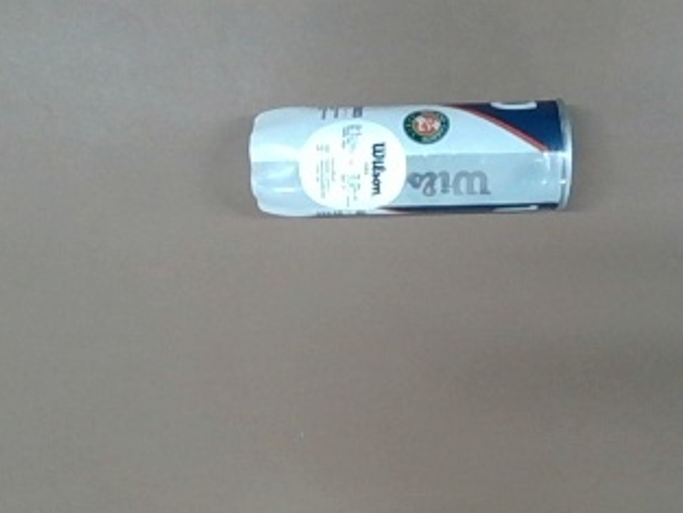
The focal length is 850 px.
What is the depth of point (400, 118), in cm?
55.6
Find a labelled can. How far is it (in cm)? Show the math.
Location: (465, 153)
Edge pixels: (252, 162), (570, 155)
Span in the image = sqrt((570 - 252)^2 + (162 - 155)^2) = 318 px
Actual span ≈ 20.7 cm
Depth = focal length * actual span / span in the image = 850 * 20.7 / 318 = 55.3 cm
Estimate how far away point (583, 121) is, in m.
0.61
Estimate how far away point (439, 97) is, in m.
0.61
